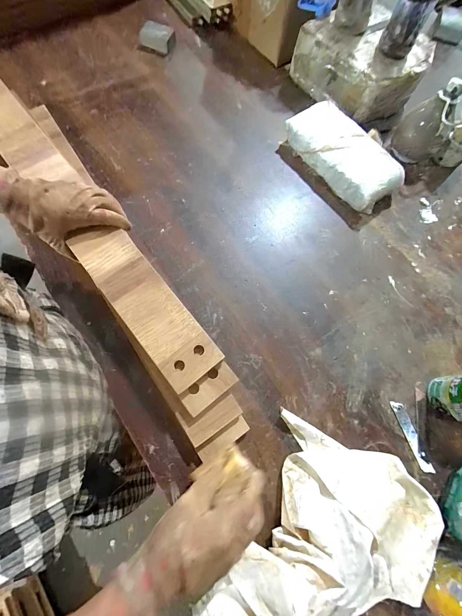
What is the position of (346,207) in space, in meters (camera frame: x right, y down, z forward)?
(0.218, -0.190, 0.501)

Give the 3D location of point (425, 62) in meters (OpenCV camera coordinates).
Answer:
(0.366, -0.461, 0.498)

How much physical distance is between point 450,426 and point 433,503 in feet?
0.39

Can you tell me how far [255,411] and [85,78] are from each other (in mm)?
778

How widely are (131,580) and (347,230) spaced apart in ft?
1.81

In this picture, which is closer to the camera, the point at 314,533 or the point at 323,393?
the point at 314,533

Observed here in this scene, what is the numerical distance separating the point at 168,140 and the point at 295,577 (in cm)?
71.4

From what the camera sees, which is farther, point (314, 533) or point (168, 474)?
point (168, 474)

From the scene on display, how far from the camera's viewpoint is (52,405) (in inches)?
8.14

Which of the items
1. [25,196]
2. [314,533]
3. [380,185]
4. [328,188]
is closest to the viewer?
[314,533]

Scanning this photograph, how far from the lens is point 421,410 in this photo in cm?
39.8

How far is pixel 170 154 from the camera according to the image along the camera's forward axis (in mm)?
524

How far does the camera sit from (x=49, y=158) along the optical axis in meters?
0.43

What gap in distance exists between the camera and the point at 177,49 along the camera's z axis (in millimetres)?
602

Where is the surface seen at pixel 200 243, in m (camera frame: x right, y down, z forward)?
(-0.055, -0.114, 0.469)

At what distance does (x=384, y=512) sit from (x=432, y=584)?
95mm

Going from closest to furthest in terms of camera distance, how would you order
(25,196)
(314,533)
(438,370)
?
(314,533) < (25,196) < (438,370)

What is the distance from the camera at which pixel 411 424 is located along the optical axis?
0.39 m

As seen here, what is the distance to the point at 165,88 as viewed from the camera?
23.15 inches

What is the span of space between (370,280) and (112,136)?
57.7 centimetres

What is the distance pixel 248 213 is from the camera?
1.616 ft

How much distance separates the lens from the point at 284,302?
1.455ft

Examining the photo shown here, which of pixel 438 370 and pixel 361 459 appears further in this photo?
pixel 438 370
